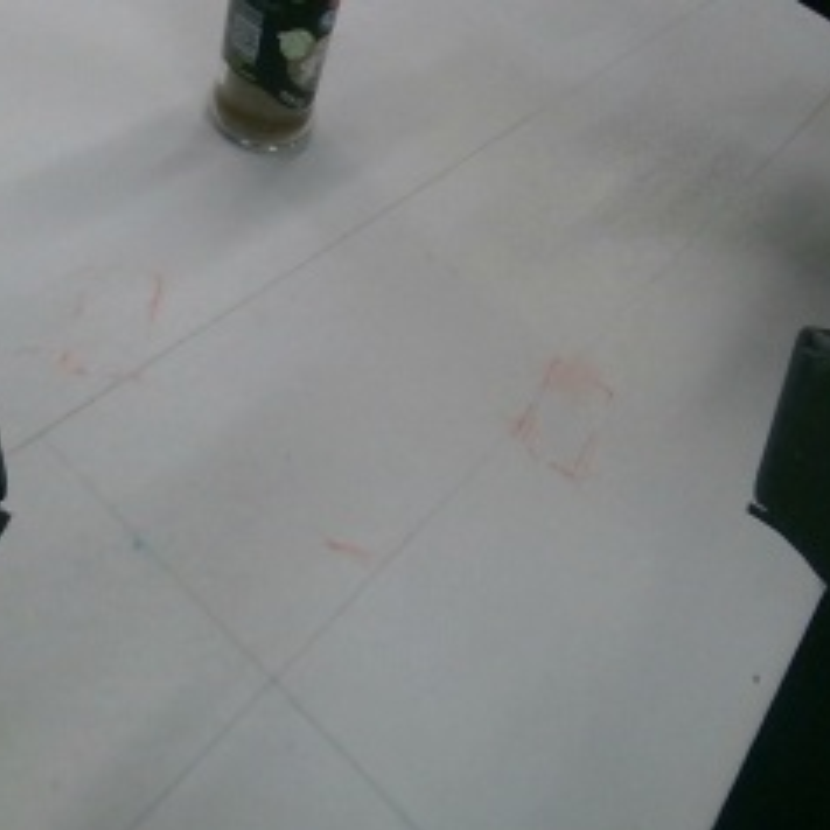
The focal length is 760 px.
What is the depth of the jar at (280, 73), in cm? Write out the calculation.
Physical size ≈ 3.3 cm
Edge pixels: (225, 63), (318, 80)
Apparent size = sqrt((318 - 225)^2 + (80 - 63)^2) = 95 px
Depth = focal length * physical size / apparent size = 760 * 3.3 / 95 = 26.4 cm
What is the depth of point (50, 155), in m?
0.26
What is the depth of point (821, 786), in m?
0.21
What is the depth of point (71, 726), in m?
0.17
